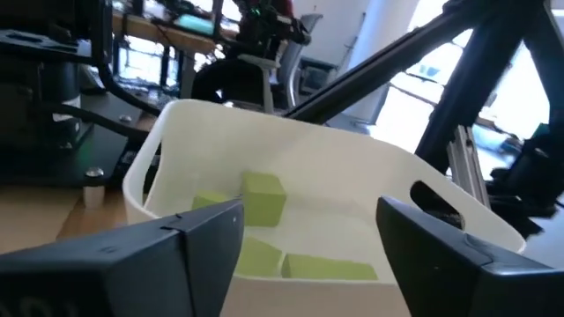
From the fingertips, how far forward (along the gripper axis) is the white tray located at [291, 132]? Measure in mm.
about 132 mm
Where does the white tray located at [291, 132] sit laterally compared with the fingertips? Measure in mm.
5 mm left
